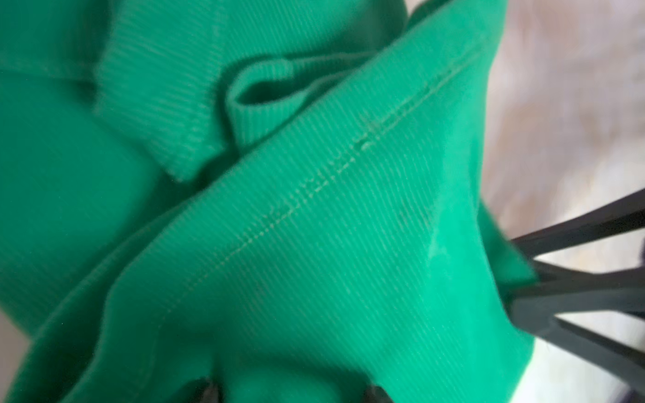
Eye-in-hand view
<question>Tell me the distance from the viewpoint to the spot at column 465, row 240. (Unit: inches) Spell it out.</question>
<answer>five inches</answer>
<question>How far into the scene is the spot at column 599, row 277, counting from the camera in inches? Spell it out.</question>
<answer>five inches</answer>
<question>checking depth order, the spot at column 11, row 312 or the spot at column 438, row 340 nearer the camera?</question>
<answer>the spot at column 11, row 312</answer>
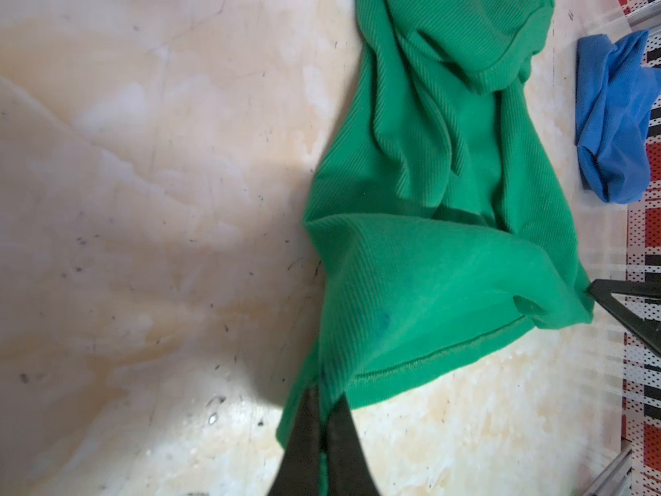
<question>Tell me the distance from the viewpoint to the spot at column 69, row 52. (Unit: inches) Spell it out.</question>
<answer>three inches</answer>
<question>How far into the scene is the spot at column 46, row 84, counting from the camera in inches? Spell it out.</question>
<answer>three inches</answer>
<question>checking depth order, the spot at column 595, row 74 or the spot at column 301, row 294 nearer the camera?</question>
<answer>the spot at column 301, row 294</answer>
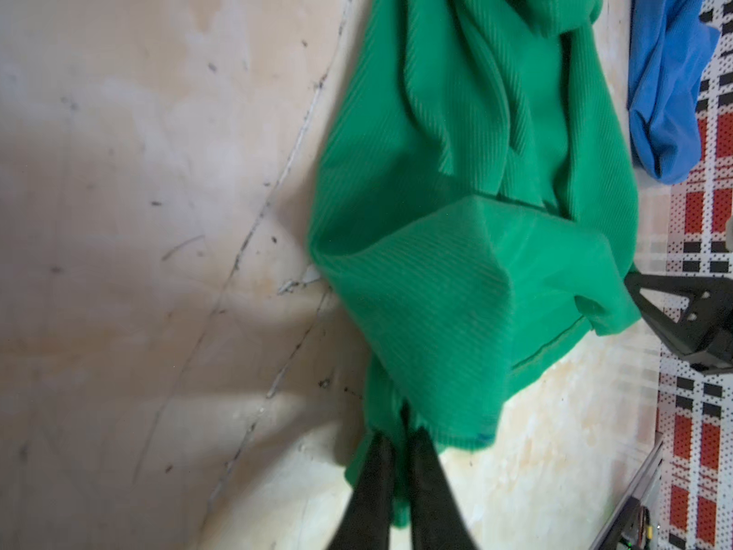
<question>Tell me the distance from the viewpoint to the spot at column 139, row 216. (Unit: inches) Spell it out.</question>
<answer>three inches</answer>
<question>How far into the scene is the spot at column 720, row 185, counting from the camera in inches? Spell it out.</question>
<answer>eighteen inches</answer>
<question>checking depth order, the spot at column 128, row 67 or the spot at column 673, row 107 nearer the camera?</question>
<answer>the spot at column 128, row 67</answer>
